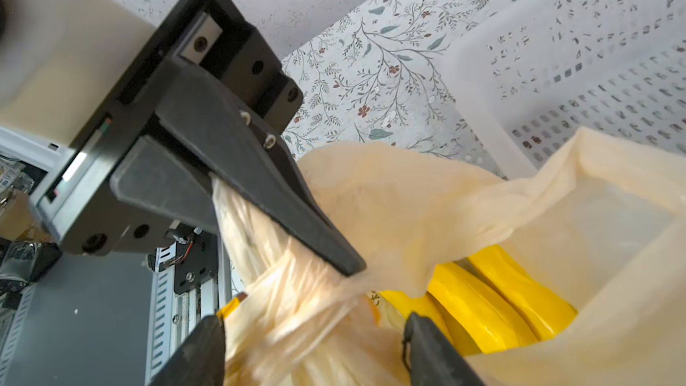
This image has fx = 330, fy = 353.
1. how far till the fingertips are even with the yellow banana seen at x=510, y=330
~0.074 m
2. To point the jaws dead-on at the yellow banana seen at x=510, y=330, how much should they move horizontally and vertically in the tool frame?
right 0.120 m / down 0.097 m
